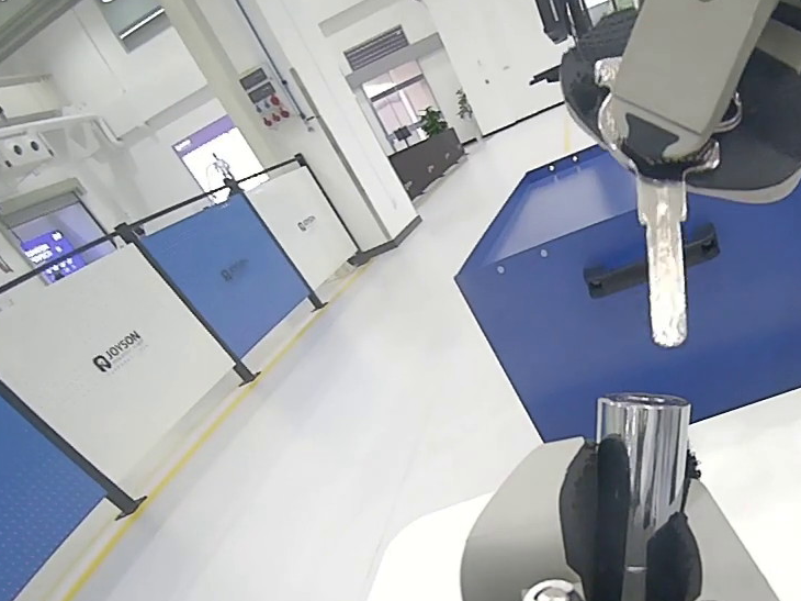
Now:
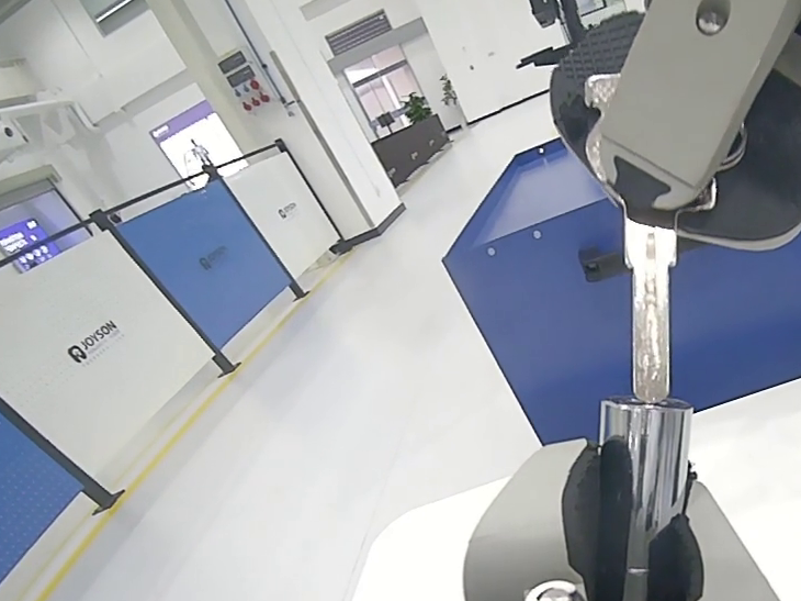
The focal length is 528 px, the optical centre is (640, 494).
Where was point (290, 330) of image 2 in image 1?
[308, 339]
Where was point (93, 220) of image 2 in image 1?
[118, 233]
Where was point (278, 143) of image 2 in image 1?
[297, 157]
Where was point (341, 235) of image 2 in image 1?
[359, 247]
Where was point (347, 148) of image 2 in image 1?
[364, 162]
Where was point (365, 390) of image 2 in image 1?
[381, 399]
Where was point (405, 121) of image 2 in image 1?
[421, 134]
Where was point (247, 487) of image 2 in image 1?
[265, 493]
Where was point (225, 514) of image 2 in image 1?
[244, 520]
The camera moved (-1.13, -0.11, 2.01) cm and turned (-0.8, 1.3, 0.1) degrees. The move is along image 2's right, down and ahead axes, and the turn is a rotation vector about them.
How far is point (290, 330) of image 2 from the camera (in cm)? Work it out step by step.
Match in image 1: (308, 339)
Lens distortion: too large to triangulate
Depth ≈ 398.3 cm
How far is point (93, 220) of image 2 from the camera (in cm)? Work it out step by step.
Match in image 1: (118, 233)
Lens distortion: too large to triangulate
Depth ≈ 291.6 cm
